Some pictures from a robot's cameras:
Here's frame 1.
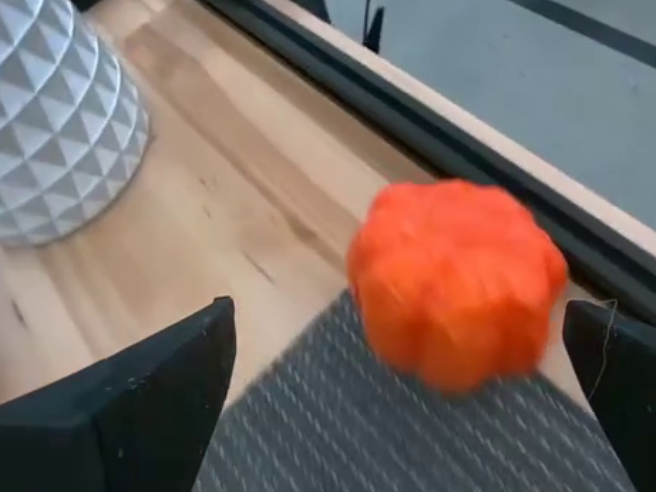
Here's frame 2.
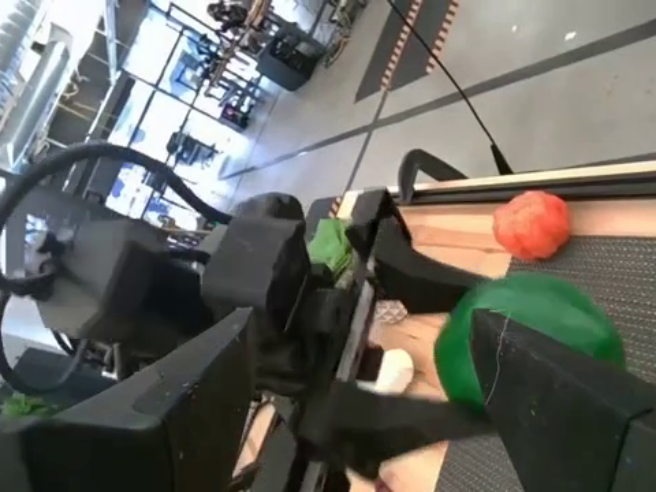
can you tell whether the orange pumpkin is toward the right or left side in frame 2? right
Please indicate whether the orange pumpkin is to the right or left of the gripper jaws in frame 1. right
